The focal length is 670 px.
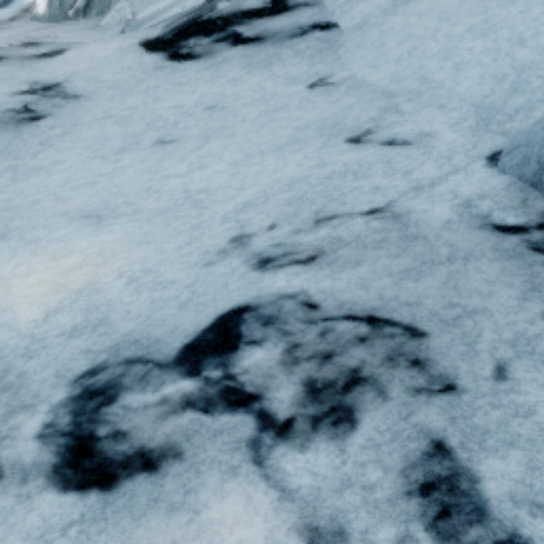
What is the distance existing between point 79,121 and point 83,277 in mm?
2657

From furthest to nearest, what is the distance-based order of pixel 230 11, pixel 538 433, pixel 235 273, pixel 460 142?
pixel 230 11 > pixel 460 142 > pixel 235 273 > pixel 538 433

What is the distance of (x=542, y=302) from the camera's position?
7.84 feet

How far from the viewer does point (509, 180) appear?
3.14 metres

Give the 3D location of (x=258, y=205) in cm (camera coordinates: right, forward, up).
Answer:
(-9, 332, 29)

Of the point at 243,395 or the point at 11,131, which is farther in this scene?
the point at 11,131

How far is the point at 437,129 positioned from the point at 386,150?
30cm

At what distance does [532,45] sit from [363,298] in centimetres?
254

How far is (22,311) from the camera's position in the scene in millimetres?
2612

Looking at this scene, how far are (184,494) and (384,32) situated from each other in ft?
15.0

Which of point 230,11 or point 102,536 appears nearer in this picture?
point 102,536

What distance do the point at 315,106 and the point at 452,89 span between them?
0.80m

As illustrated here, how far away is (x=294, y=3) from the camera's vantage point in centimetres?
680

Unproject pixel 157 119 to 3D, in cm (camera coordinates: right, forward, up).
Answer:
(-85, 497, 105)

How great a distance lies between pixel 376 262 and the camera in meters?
2.60

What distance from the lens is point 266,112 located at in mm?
4704

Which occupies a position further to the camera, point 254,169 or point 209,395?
point 254,169

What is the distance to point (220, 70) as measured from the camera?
575cm

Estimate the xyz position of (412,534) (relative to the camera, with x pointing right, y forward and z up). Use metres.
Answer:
(0.31, 1.54, -0.60)

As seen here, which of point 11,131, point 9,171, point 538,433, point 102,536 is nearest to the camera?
point 102,536

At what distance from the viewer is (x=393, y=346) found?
2138mm

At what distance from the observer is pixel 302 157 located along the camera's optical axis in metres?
3.86

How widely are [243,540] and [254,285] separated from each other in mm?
1158
